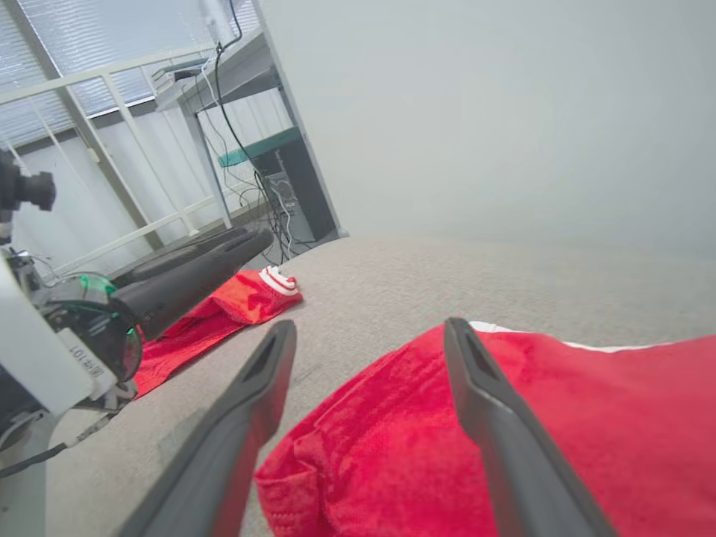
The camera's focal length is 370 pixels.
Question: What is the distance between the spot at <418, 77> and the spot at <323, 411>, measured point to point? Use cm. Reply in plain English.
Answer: Close to 66.6 centimetres.

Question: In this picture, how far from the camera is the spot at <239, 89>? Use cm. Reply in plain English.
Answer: I'd say 128.8 centimetres.

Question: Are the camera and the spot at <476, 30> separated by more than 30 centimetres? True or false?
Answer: true

